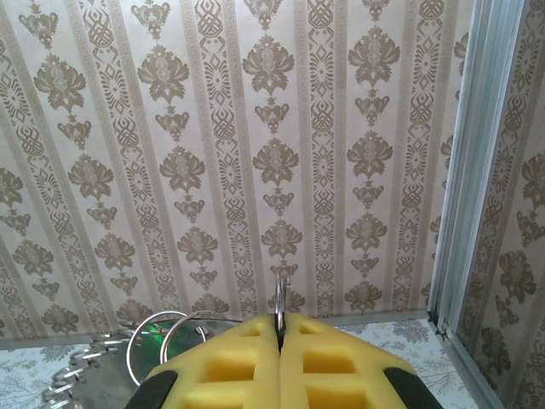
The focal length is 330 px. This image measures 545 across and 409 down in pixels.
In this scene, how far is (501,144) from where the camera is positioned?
0.44 metres

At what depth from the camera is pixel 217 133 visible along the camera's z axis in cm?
48.1

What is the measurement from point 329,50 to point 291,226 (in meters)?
0.27

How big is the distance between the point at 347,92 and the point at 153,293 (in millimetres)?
470

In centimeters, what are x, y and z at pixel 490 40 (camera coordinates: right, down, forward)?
(27.2, -20.6, 41.4)

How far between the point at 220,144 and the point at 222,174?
4.6 cm

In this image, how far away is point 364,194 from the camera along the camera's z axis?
0.53 m

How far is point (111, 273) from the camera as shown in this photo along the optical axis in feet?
1.89

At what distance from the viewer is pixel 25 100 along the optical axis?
1.495 ft

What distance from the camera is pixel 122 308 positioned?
61.0 cm

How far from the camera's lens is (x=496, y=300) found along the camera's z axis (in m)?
0.47

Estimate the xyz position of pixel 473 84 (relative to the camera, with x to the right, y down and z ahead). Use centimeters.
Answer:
(26.9, -16.1, 44.4)

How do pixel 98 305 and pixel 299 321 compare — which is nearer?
pixel 299 321

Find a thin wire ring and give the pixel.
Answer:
(279, 294)

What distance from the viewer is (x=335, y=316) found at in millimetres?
616

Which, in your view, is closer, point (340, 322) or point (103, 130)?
point (103, 130)

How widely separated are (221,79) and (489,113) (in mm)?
363

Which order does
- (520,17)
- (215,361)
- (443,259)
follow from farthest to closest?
1. (443,259)
2. (520,17)
3. (215,361)
